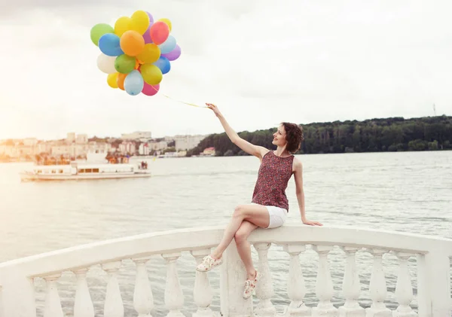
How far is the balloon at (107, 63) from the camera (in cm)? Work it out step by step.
Edges: (106, 55), (106, 73)
Actual span ≈ 15.7 cm
Span in pixels = 73 − 55 = 18 px
Focal length ≈ 490 px
Depth = focal length × actual span ÷ span in pixels = 490 × 15.7 ÷ 18 = 427.4 cm
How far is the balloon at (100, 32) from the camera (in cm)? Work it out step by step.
Edges: (92, 42), (112, 27)
Actual span ≈ 21.0 cm
Span in pixels = √((112 − 92)² + (42 − 27)²) = 25 px
Depth = focal length × actual span ÷ span in pixels = 490 × 21.0 ÷ 25 = 411.6 cm
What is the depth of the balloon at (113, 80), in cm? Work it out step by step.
Edges: (115, 72), (115, 88)
Actual span ≈ 14.4 cm
Span in pixels = 88 − 72 = 16 px
Depth = focal length × actual span ÷ span in pixels = 490 × 14.4 ÷ 16 = 441.0 cm
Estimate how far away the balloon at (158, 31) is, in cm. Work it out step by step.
Edges: (158, 20), (158, 45)
Actual span ≈ 19.9 cm
Span in pixels = 45 − 20 = 25 px
Depth = focal length × actual span ÷ span in pixels = 490 × 19.9 ÷ 25 = 390.0 cm
